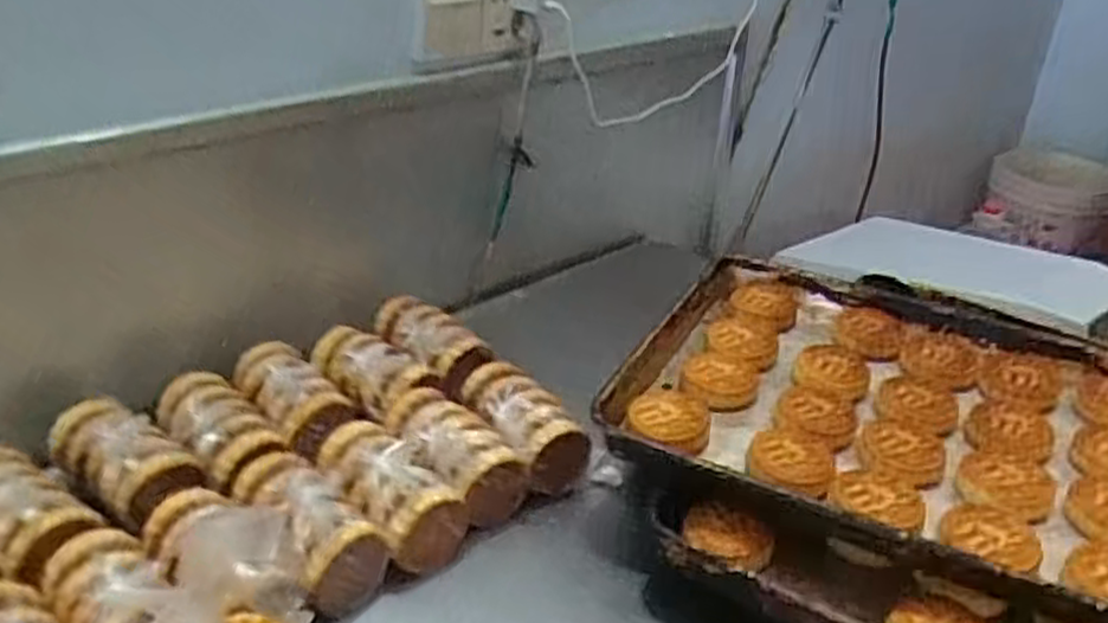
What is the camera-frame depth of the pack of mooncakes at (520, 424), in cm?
93.0
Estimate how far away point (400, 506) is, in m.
0.786
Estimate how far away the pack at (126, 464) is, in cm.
83.6
